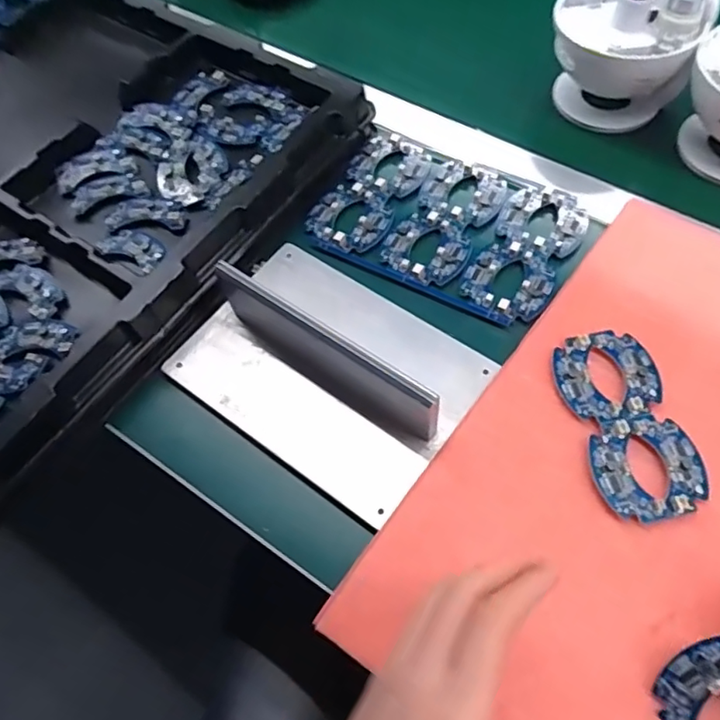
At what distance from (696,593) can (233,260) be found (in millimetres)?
376

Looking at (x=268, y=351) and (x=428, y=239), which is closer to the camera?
(x=268, y=351)

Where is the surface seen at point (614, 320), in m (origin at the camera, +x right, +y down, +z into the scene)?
(0.176, -0.027, 0.394)

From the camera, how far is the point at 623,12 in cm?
47.5

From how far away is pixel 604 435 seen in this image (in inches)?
13.76

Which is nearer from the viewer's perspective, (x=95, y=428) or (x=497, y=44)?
(x=95, y=428)

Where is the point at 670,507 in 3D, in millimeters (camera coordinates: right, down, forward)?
(182, 86, 327)

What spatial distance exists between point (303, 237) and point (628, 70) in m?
0.290

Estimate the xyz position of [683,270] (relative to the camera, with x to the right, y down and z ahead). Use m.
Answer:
(0.231, -0.064, 0.407)

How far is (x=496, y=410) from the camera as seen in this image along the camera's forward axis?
0.369m

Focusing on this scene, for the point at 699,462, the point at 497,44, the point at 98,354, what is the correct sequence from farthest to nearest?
1. the point at 497,44
2. the point at 98,354
3. the point at 699,462

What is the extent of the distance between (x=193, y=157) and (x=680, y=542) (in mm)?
455

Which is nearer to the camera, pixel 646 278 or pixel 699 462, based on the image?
pixel 699 462

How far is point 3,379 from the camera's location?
402 millimetres

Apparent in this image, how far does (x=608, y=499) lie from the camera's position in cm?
33.4

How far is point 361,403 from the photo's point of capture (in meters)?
0.382

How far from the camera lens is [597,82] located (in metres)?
0.488

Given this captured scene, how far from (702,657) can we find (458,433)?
0.173 metres

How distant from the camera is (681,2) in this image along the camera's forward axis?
45.1 centimetres

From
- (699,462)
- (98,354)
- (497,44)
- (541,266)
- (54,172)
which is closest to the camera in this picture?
(699,462)

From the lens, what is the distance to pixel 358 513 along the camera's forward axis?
1.155 feet

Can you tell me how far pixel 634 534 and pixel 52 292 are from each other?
0.428 metres

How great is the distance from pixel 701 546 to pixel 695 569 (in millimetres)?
14
